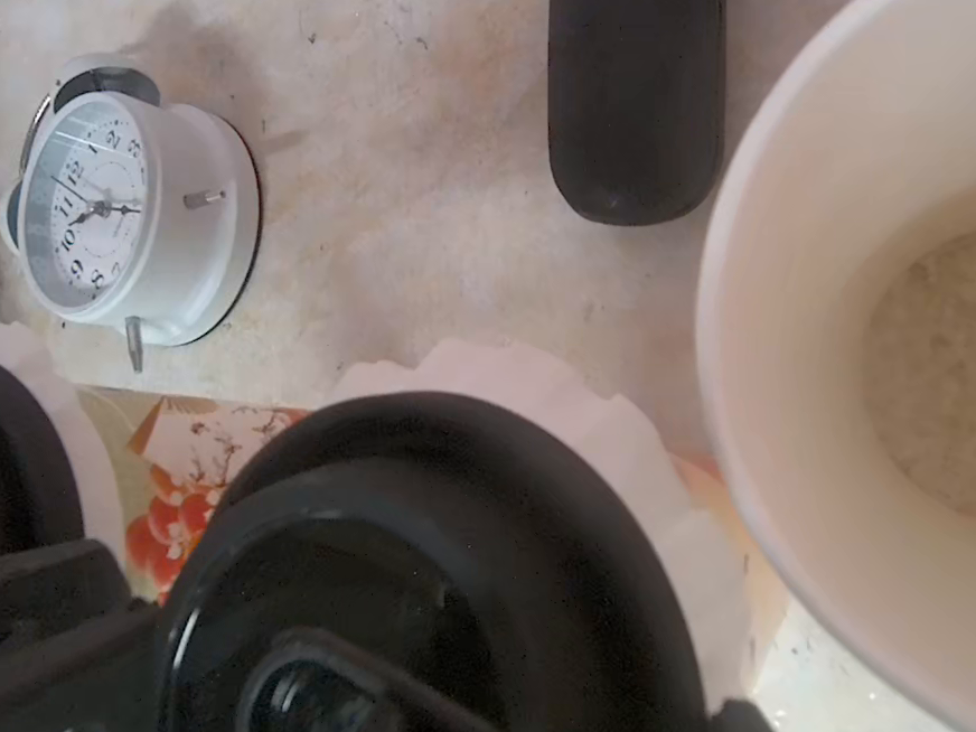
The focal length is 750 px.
### which way does the paper fringe move in the image to get to the white alarm clock, up or down?
up

### Does the white alarm clock measure over 0.3 m across? Answer yes or no.
no

### Depth relative to the camera, the paper fringe vs the white alarm clock: closer or farther?
closer

